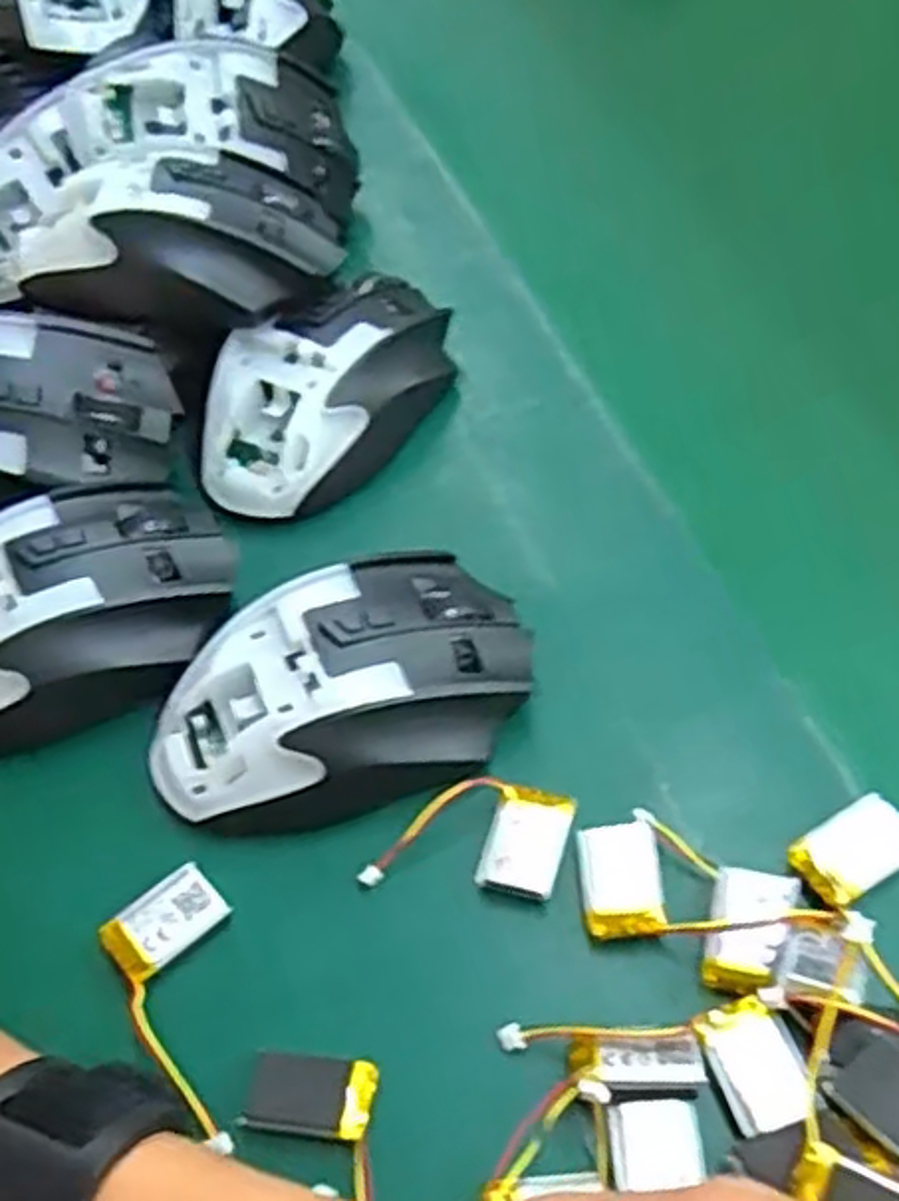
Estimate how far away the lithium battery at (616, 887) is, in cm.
31.4
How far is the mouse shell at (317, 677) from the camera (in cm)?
33.9
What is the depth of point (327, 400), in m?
0.395
